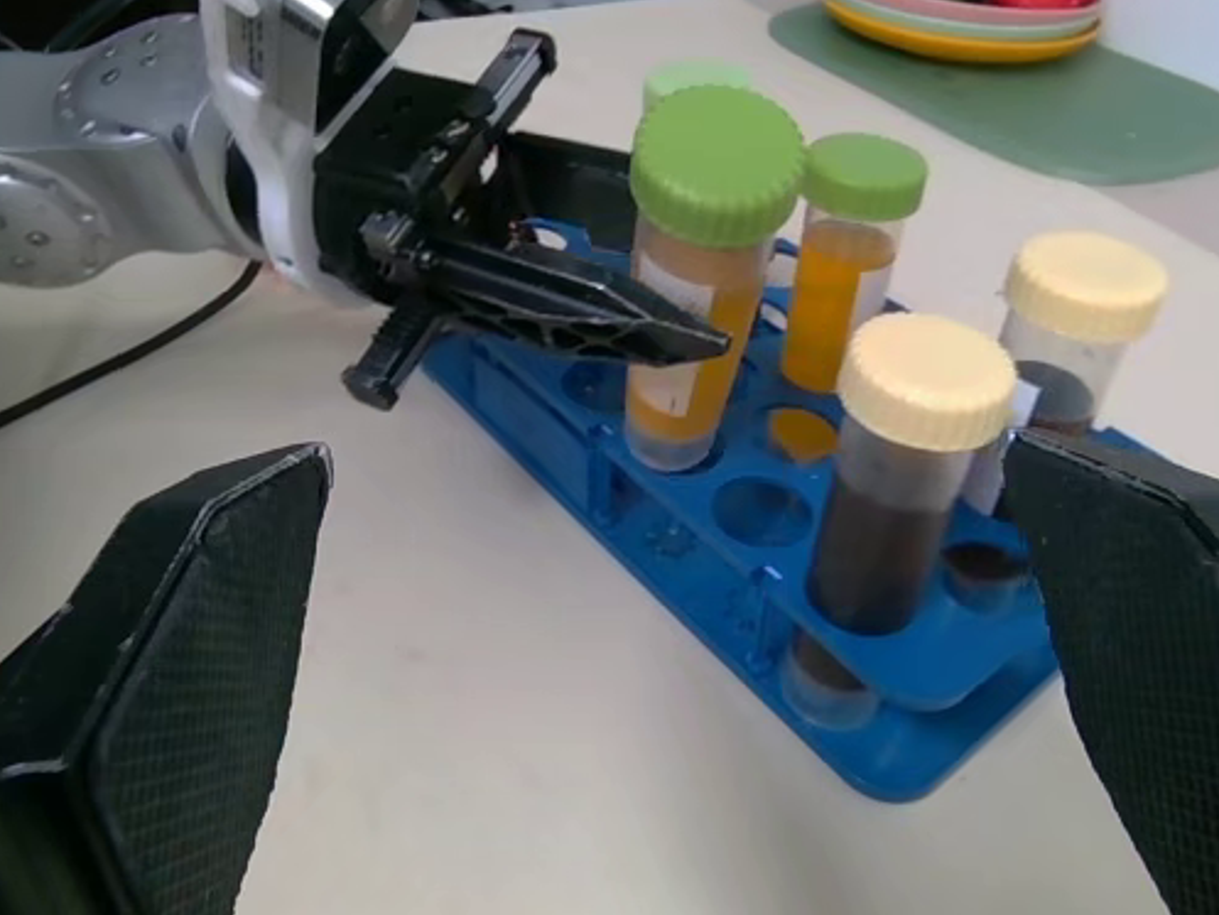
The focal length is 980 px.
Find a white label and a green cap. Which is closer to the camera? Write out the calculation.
White label: at (665, 391), depth ~ 25.7 cm
Green cap: at (719, 153), depth ~ 22.0 cm
Compare the depths: 22.0 < 25.7
Closer to the camera: green cap
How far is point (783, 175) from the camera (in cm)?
21.8
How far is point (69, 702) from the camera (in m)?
0.06
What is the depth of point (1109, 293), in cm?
22.6
